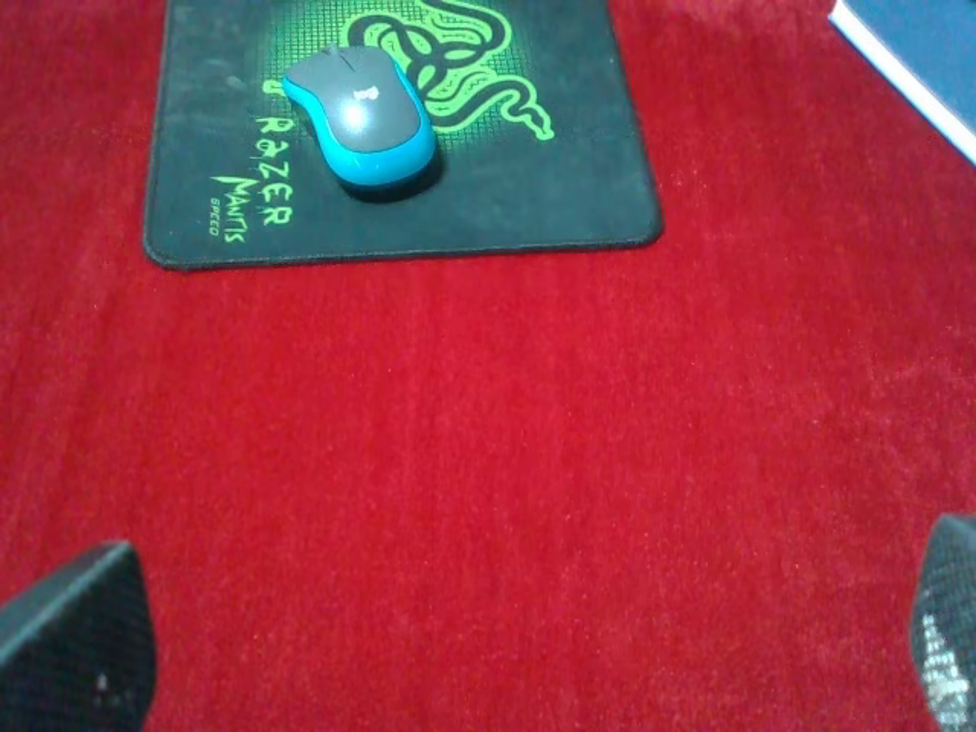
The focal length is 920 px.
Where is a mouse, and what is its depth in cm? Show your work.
Position in the image: (360, 102)
Opposite edges: (319, 142), (412, 87)
Span in the image = √((412 − 319)² + (142 − 87)²) = 108 px
True span ≈ 5.2 cm
Depth = focal length × true span / span in the image = 920 × 5.2 / 108 = 44.3 cm
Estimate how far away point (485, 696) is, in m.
0.331
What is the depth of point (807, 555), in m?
0.365
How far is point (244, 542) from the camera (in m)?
0.356
